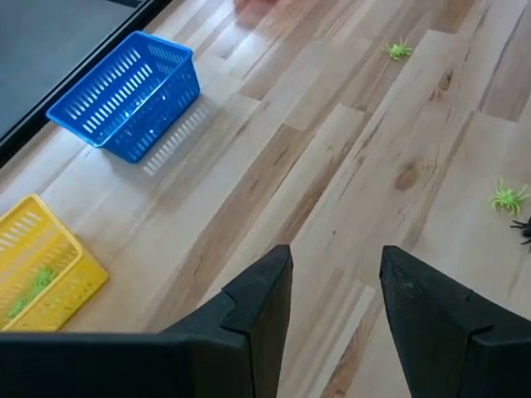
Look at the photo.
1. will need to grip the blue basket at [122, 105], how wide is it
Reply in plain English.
The true width of the blue basket at [122, 105] is 16.6 centimeters.
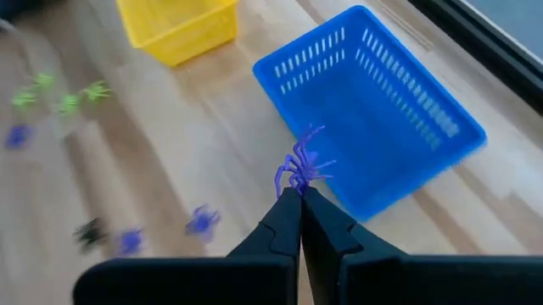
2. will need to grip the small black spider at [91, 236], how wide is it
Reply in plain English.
The true width of the small black spider at [91, 236] is 2.6 centimeters.
